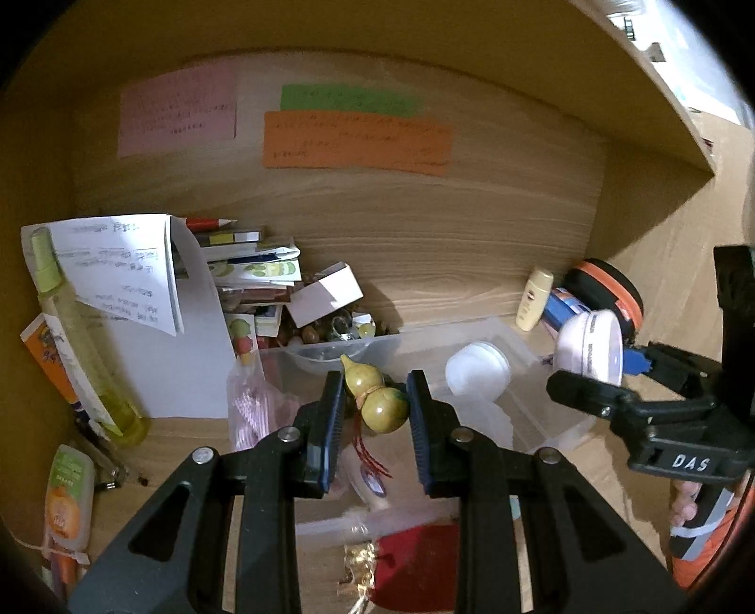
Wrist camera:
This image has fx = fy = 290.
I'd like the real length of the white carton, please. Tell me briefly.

Probably 0.072 m.

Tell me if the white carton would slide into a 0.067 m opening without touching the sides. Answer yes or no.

yes

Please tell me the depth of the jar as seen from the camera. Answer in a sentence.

It's 0.123 m away.

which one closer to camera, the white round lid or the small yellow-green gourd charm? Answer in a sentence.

That would be the small yellow-green gourd charm.

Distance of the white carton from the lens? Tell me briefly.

Somewhere near 0.275 m.

